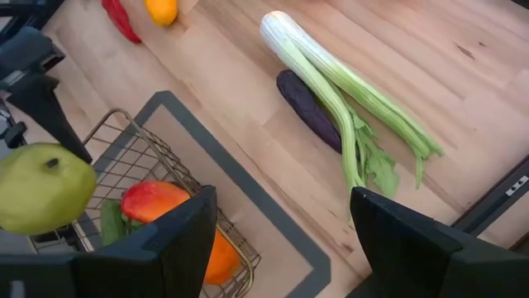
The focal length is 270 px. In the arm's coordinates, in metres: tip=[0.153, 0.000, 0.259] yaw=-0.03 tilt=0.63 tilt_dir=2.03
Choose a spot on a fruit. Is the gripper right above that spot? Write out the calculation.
Fruit: at (41, 186)
Spot straight below the gripper: (336, 200)
Gap right in the image ≈ -0.205 m
Gap up in the image ≈ 0.009 m
Image right, in the arm's axes = (cos(yaw), sin(yaw)) = (cos(-0.03), sin(-0.03)) = (1.000, -0.030)
Image up, in the arm's axes = (-sin(yaw), cos(yaw)) = (0.030, 1.000)
Move = gap right · image right + gap up · image up = -0.205 · (1.000, -0.030) + 0.009 · (0.030, 1.000) = (-0.205, 0.015) m
New position = tip + move = (0.153, 0.000) + (-0.205, 0.015) = (-0.052, 0.015) m
Distance to move = √((-0.205)² + 0.015²) = 0.206 m
Lined up (within 0.02 m)? 0.206 ≥ 0.02, so no
